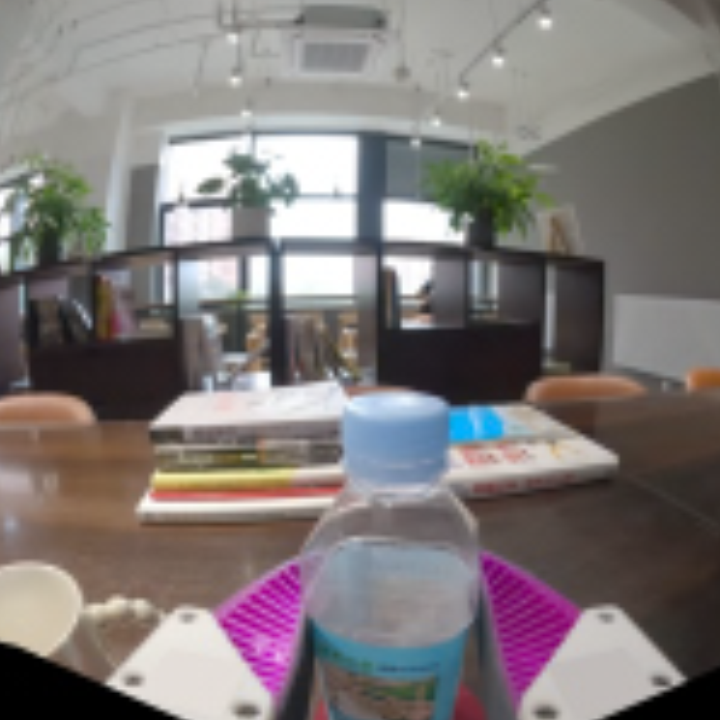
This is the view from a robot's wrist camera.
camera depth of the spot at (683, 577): 0.2 meters
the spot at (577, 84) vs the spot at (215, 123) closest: the spot at (577, 84)
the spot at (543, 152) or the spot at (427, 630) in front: the spot at (427, 630)
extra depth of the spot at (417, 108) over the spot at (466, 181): 3.7 meters
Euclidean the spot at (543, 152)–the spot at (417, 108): 1.9 meters
